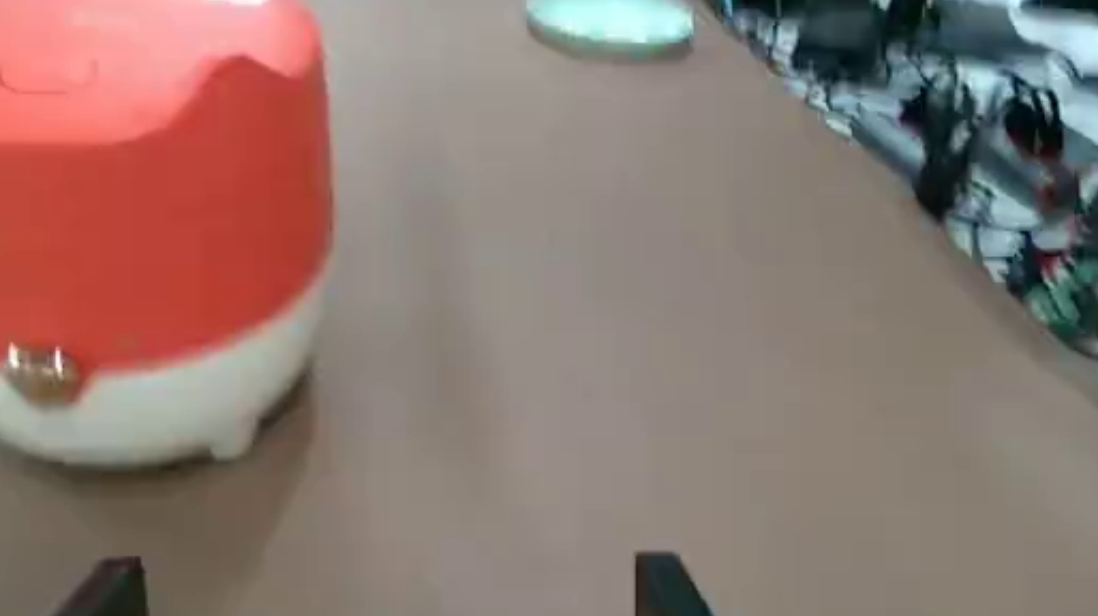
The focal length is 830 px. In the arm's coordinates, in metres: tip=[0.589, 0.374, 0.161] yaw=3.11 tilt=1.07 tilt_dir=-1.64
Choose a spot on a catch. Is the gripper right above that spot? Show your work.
Catch: pixel (43, 377)
Going straight down, the gripper lands: below the image
Gap right in the image ~ -0.130 m
Gap up in the image ~ 0.123 m
Image right, in the arm's axes = (cos(yaw), sin(yaw)) = (cos(3.11), sin(3.11)) = (-1.000, 0.032)
Image up, in the arm's axes = (-sin(yaw), cos(yaw)) = (-0.032, -1.000)
Move = gap right * image right + gap up * image up = -0.130 * (-1.000, 0.032) + 0.123 * (-0.032, -1.000) = (0.126, -0.127) m
New position = tip + move = (0.589, 0.374) + (0.126, -0.127) = (0.715, 0.247) m
Distance to move = sqrt(0.126**2 + (-0.127)**2) = 0.179 m
Lined up (within 0.02 m)? 0.179 >= 0.02, so no
